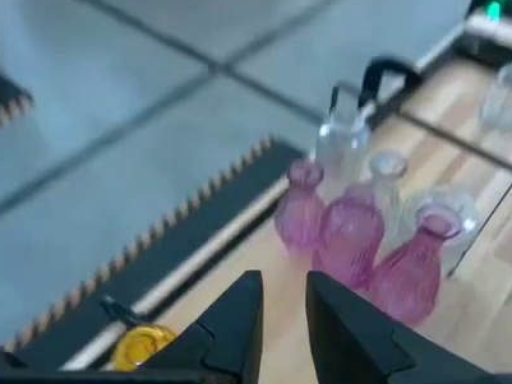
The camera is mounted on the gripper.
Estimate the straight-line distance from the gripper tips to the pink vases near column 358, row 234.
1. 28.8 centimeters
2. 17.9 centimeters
1
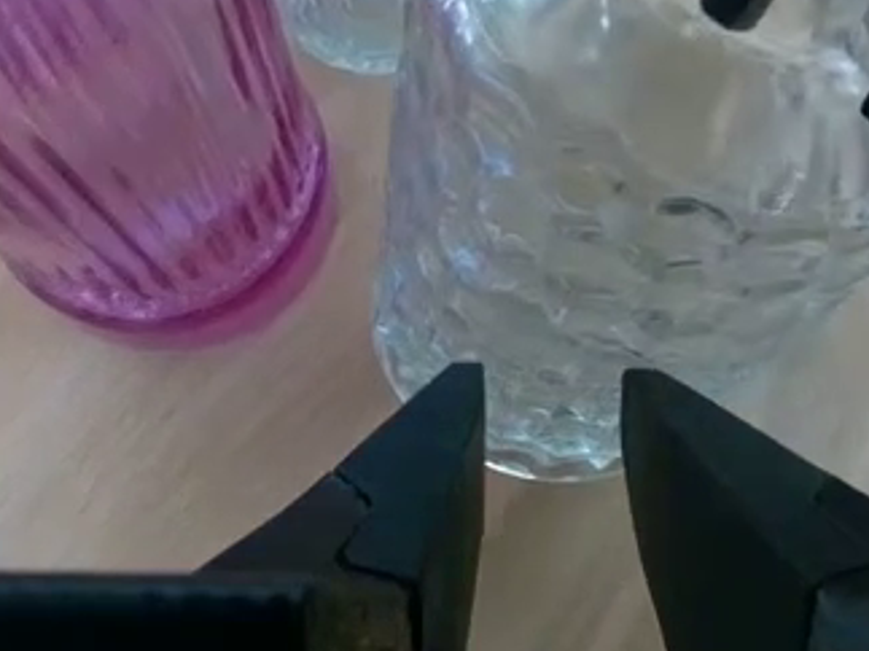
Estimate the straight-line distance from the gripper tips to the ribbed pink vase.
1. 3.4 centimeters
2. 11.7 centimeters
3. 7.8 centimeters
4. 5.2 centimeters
3
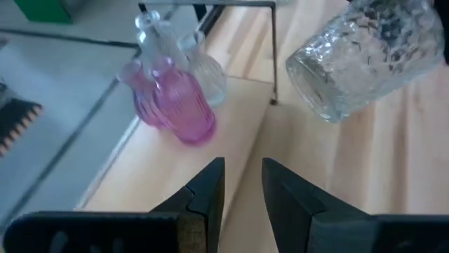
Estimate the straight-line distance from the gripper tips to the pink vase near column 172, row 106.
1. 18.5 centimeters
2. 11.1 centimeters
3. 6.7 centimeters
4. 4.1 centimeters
1
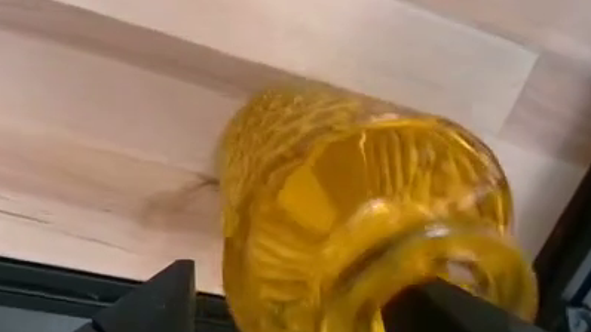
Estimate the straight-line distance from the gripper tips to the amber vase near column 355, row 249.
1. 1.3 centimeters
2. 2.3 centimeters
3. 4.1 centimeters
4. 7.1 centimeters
2
